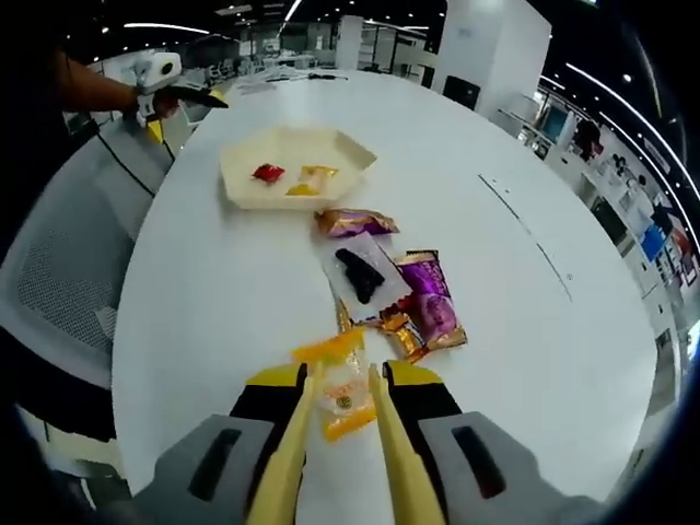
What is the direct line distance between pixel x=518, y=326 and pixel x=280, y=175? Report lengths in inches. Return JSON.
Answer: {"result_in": 13.7}
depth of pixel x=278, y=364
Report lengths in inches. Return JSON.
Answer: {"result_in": 6.2}
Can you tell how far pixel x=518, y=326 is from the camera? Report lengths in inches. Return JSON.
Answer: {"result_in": 7.4}
